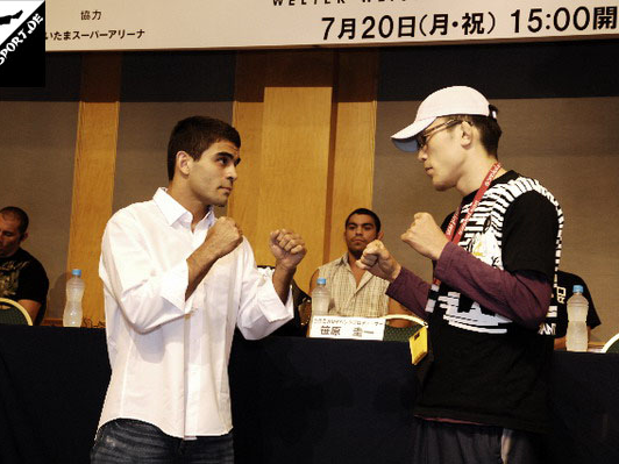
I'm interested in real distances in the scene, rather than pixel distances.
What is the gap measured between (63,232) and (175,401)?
4.64 m

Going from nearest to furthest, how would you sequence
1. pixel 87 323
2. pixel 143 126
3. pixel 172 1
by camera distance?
pixel 87 323 < pixel 172 1 < pixel 143 126

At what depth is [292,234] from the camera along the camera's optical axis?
2351mm

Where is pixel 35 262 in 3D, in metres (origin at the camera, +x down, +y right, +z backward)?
(0.21, -1.90, -5.64)

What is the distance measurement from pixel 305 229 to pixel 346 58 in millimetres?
1320

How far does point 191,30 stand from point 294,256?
3.45m

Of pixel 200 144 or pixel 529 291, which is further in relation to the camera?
pixel 200 144

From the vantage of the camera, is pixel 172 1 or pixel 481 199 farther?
pixel 172 1

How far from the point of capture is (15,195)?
6.51m

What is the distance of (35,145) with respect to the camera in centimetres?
655

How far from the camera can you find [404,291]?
2184 mm

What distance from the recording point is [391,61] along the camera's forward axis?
235 inches

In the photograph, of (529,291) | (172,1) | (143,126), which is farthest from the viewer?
(143,126)

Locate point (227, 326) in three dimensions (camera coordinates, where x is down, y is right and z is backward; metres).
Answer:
(0.27, -0.23, -2.31)

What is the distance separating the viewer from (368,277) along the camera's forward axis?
534 cm

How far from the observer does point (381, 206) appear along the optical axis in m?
5.90

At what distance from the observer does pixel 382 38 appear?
5.04m

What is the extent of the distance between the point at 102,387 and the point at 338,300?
2.73 metres

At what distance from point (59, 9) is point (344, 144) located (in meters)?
2.21

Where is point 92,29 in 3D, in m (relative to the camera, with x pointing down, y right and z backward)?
(-1.39, -1.49, -5.57)

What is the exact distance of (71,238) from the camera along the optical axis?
6.35 m

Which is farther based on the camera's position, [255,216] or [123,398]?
[255,216]

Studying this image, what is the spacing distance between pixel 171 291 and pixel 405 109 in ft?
13.7
